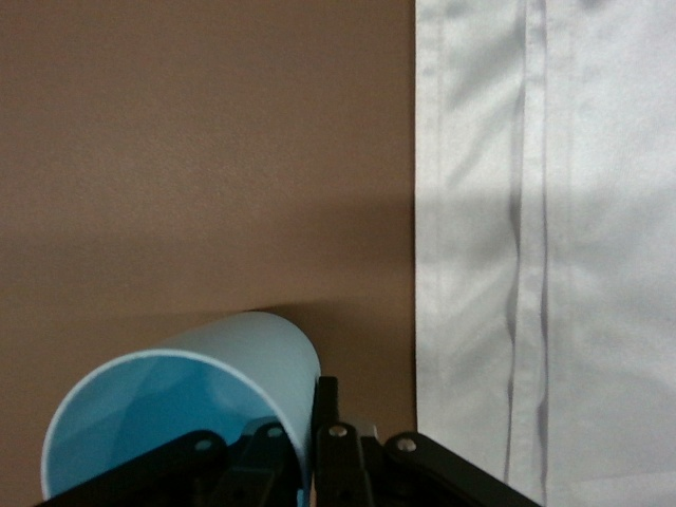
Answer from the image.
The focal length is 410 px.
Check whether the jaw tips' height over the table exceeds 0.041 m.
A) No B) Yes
A
